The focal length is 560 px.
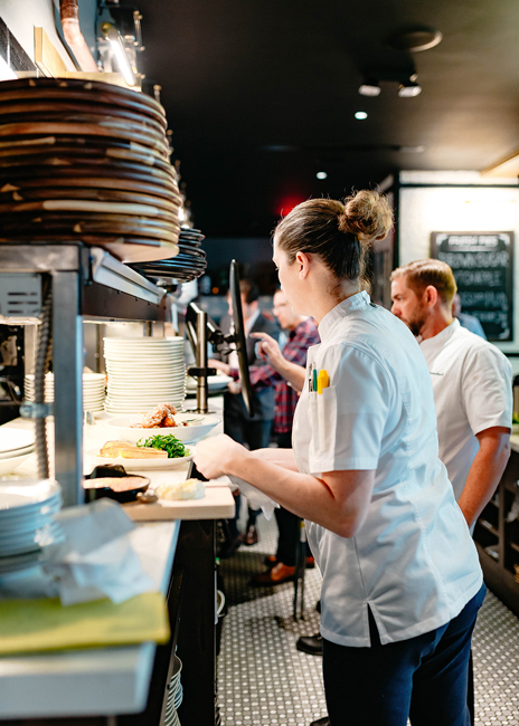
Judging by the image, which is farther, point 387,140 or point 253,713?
point 387,140

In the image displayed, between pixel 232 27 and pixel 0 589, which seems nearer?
pixel 0 589

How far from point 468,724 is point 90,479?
1.07 meters

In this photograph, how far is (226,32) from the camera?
10.1 ft

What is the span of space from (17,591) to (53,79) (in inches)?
29.6

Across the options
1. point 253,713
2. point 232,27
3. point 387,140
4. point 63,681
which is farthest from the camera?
point 387,140

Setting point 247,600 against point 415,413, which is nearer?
point 415,413

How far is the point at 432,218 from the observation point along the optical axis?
574cm

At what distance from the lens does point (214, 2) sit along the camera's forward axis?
2.77 metres

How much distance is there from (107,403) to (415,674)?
1.44 meters

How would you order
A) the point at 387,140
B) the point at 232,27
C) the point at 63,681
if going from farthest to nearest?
the point at 387,140 > the point at 232,27 > the point at 63,681

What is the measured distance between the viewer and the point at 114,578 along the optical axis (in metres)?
0.66

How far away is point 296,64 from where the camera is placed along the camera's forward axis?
3400mm

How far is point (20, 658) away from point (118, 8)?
3.03 meters

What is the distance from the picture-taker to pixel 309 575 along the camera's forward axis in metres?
3.43

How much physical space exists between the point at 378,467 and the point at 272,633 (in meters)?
1.93

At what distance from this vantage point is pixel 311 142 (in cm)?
493

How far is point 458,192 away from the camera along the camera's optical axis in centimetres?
575

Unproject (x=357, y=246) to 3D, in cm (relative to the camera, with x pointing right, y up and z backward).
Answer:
(22, 26, -126)

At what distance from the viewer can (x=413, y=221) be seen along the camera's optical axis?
5.74 m

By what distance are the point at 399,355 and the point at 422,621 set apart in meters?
0.54

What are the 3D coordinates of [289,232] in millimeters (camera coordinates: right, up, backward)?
(68, 298, -1271)

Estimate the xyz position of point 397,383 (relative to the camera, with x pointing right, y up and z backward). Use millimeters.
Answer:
(279, -42, -1122)
